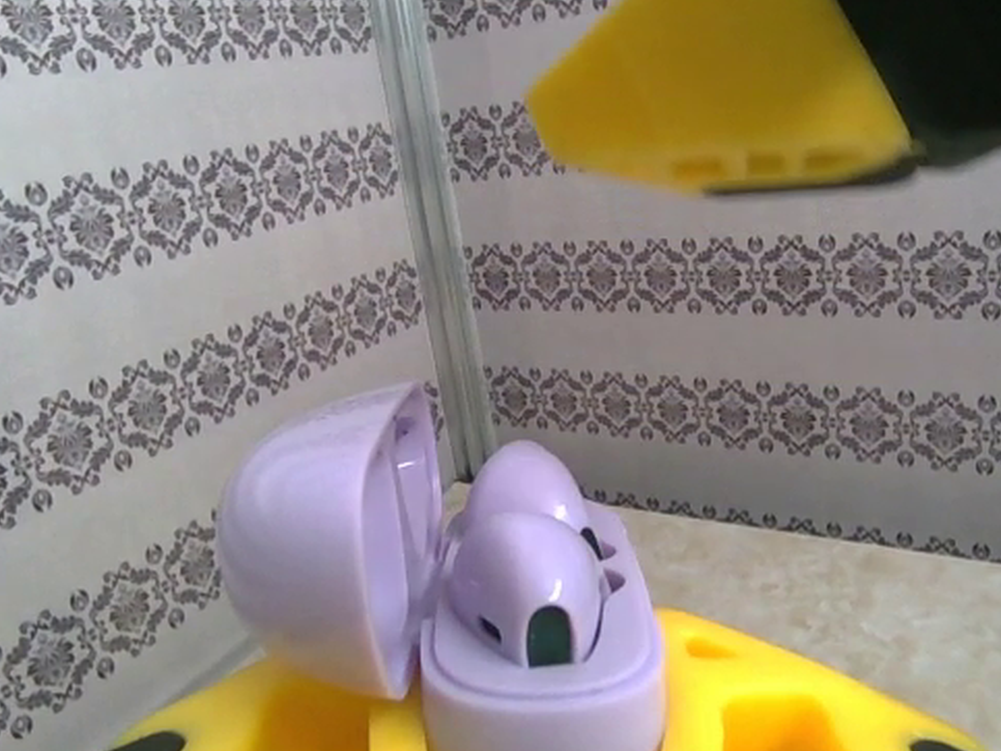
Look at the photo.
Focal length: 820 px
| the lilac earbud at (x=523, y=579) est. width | 1.3 cm |
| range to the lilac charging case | 5.8 cm |
